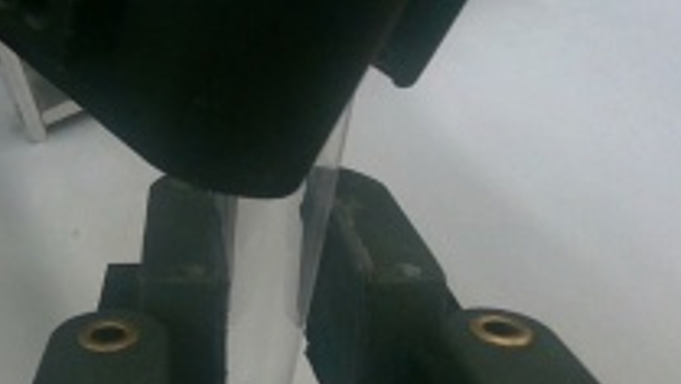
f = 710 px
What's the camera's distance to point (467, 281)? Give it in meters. 0.233 m
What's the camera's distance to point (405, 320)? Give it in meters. 0.079 m
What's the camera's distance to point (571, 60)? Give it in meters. 0.315 m
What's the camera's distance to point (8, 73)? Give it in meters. 0.247 m
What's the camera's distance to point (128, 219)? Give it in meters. 0.245 m
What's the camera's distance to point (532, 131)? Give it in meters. 0.284 m
